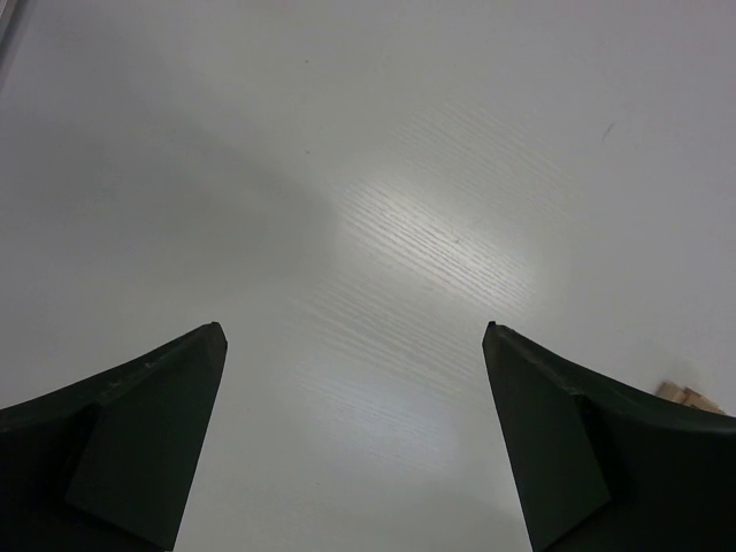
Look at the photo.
Relative to the camera, pixel (442, 481) sits at a depth of 36.6 cm.
Along the camera's viewing axis, pixel (48, 44) is 24.3 cm out.
The camera sees pixel (161, 96) at a depth of 25.9 cm.
